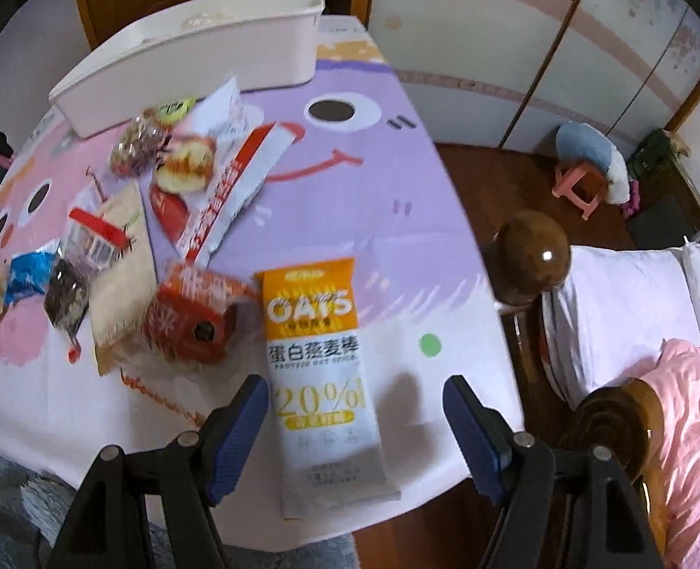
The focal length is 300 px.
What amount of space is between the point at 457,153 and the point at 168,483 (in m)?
1.435

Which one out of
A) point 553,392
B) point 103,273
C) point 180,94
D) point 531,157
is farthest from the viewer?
point 531,157

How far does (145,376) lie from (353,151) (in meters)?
0.199

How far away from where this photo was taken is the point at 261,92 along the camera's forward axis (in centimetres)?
23.7

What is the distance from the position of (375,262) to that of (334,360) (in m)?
0.066

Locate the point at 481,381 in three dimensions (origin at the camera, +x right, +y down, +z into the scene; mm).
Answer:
(72, 52, 143)

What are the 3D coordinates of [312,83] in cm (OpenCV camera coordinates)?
(-3.8, -20.1, 24.6)

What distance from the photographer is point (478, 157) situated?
1220 millimetres

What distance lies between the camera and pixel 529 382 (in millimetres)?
362

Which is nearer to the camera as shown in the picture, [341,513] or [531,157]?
[341,513]

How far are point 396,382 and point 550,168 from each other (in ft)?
5.656

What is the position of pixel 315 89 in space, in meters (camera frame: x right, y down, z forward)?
(-0.034, -0.189, 0.241)

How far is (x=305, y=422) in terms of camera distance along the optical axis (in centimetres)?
11.1

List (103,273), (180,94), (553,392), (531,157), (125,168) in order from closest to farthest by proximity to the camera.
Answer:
(103,273) → (125,168) → (180,94) → (553,392) → (531,157)

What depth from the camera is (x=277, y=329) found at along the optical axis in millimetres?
128

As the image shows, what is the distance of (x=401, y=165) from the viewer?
202 mm

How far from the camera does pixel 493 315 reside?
16.0 cm

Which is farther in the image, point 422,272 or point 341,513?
point 422,272

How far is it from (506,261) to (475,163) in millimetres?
1073

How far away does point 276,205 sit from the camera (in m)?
0.180

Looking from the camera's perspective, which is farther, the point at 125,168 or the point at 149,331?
the point at 125,168

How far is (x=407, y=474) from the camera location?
12.1 centimetres

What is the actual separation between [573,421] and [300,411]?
34.4 centimetres
